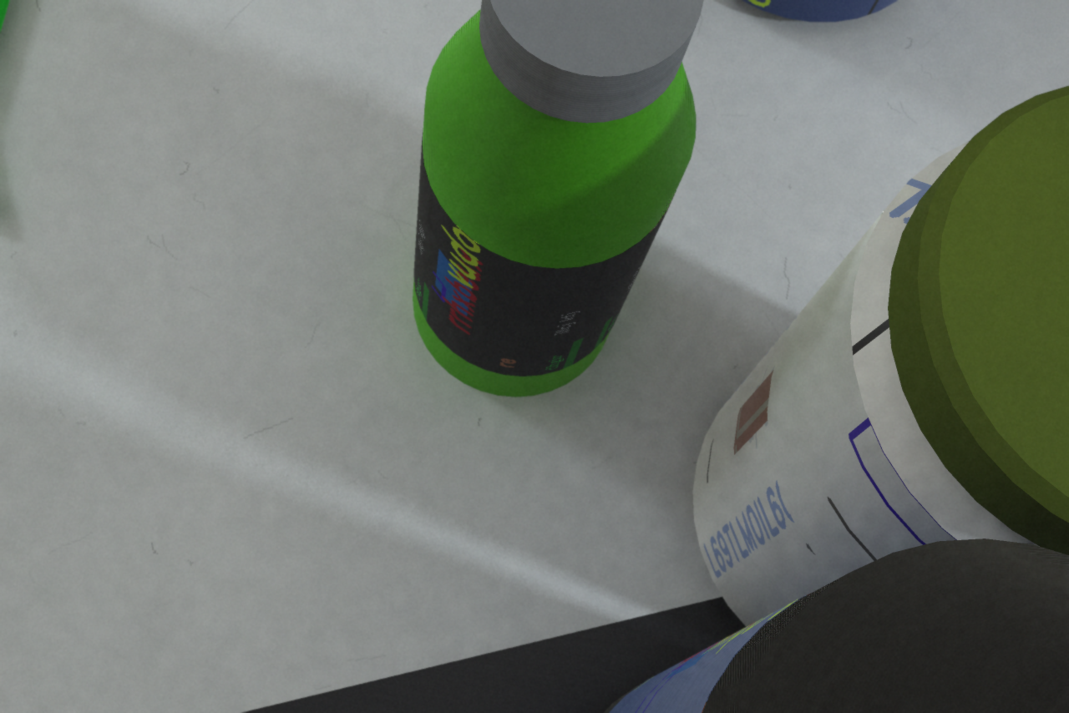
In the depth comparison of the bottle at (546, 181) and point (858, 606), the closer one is point (858, 606).
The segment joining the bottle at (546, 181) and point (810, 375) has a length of 4.9 centimetres.
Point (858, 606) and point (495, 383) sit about 15.4 centimetres from each other.
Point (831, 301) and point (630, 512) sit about 9.9 centimetres from each other.
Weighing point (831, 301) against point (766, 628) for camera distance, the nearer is point (766, 628).
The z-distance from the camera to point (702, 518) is 28.3 centimetres.
